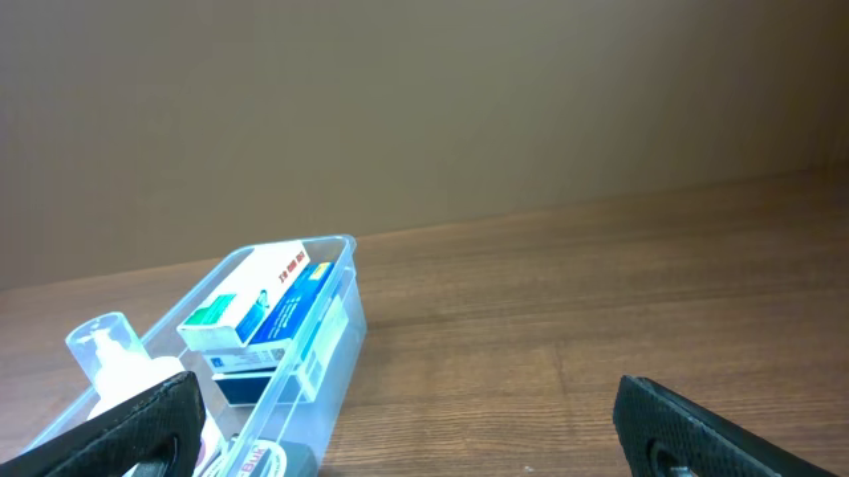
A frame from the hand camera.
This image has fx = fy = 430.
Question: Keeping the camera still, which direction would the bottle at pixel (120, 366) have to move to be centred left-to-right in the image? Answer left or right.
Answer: right

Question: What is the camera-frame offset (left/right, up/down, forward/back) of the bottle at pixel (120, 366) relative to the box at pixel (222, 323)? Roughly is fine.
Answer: left: 3 centimetres, down: 1 centimetre and back: 7 centimetres

